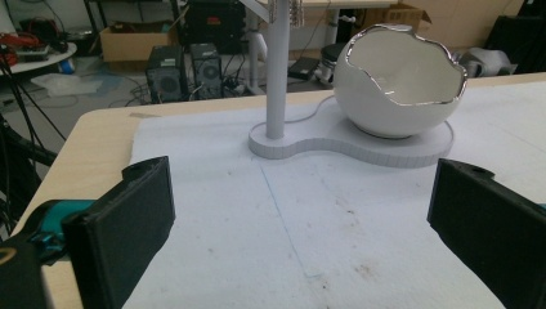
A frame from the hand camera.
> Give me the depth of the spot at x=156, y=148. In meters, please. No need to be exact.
I'd say 0.31 meters.
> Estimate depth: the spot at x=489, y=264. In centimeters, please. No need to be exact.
About 7 centimeters.
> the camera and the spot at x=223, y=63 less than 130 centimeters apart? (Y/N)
N
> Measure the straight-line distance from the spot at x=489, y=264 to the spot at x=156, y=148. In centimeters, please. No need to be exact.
Roughly 31 centimeters.
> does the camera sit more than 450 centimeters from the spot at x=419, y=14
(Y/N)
N
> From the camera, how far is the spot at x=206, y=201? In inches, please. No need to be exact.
10 inches, roughly.
